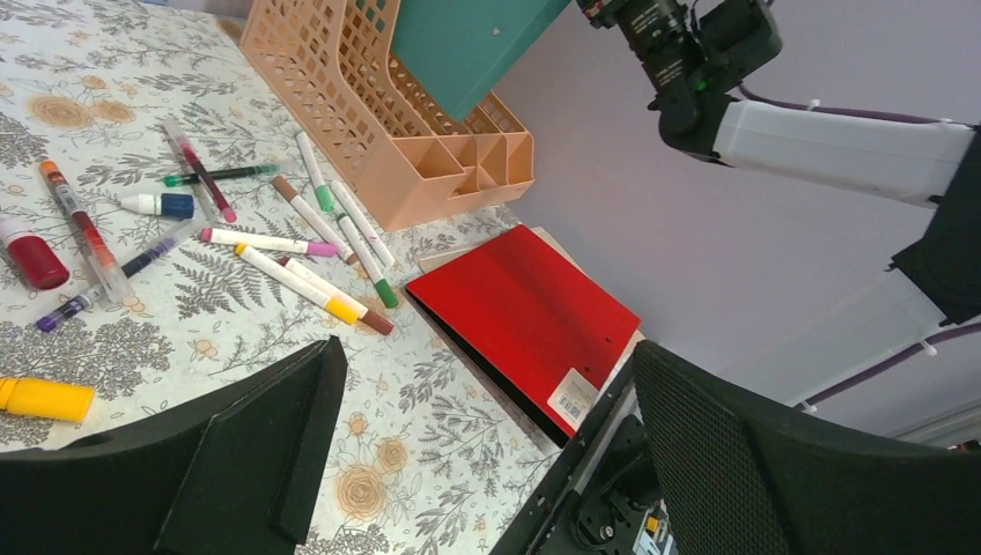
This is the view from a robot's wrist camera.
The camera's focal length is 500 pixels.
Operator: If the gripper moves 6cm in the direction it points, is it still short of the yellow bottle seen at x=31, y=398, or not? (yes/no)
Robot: no
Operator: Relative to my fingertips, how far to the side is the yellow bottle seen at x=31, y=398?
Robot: Best guess: 0.263m to the left.
